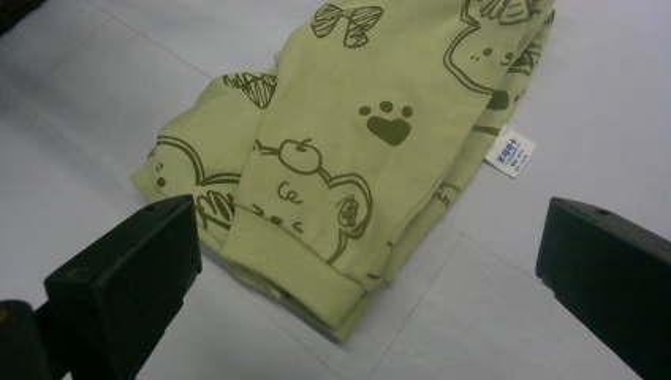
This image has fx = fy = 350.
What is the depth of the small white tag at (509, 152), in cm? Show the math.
Real size: about 2.0 cm
Edges: (495, 143), (526, 162)
Size in pixels = sqrt((526 - 495)^2 + (162 - 143)^2) = 36 px
Distance from the camera = focal length * real size / size in pixels = 350 * 2.0 / 36 = 19.4 cm
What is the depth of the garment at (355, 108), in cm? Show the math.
Real size: about 12.9 cm
Edges: (280, 50), (461, 191)
Size in pixels = sqrt((461 - 280)^2 + (191 - 50)^2) = 229 px
Distance from the camera = focal length * real size / size in pixels = 350 * 12.9 / 229 = 19.7 cm
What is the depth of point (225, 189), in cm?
16.8
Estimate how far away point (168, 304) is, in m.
0.074
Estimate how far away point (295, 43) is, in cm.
20.1
